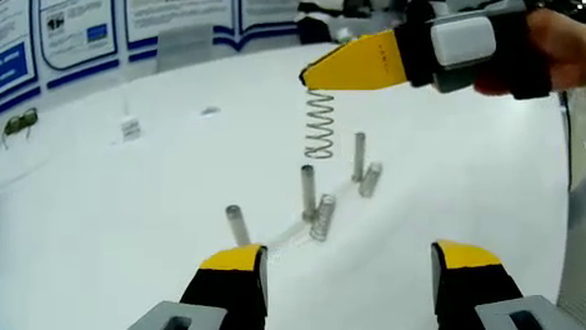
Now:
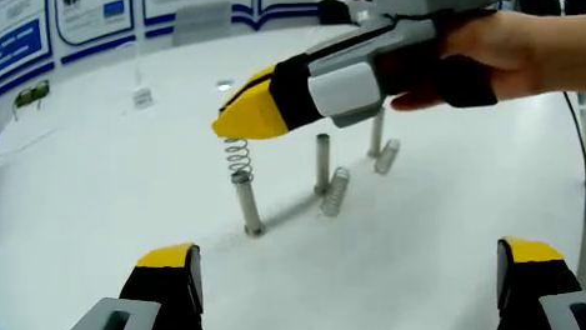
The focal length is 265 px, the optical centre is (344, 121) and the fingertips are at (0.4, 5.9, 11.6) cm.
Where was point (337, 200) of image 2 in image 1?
[325, 225]
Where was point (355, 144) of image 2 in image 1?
[338, 171]
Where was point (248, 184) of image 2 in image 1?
[239, 215]
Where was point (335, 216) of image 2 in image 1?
[324, 241]
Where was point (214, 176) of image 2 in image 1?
[205, 208]
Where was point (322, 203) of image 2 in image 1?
[311, 229]
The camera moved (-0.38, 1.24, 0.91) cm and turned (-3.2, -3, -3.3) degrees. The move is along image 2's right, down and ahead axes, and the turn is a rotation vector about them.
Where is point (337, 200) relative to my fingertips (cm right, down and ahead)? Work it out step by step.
Same point in image 1: (325, 225)
Lens distortion: small
Without the rotation = (325, 225) rotated by (3.2, 3, 3.3) degrees = (334, 207)
Disparity in y = 207 − 200 = 7 px, too small to triangulate
Depth by eye ≈ 22.5 cm
Right of the camera ≈ -0.6 cm
Down from the camera ≈ 6.9 cm
Offset = (right, down, depth) − fingertips = (-0.6, 6.9, 22.5) − (0.4, 5.9, 11.6) = (-1.0, 1.0, 10.9) cm
Would closing now pinch that exact spot? no
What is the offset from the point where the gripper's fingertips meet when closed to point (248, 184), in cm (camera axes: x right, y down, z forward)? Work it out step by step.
Same point in image 1: (239, 215)
Lens distortion: too large to triangulate
Depth by eye ≈ 16.6 cm
Right of the camera ≈ -6.4 cm
Down from the camera ≈ 4.2 cm
Offset = (right, down, depth) − fingertips = (-6.4, 4.2, 16.6) − (0.4, 5.9, 11.6) = (-6.8, -1.7, 5.0) cm
Would closing now pinch that exact spot? no
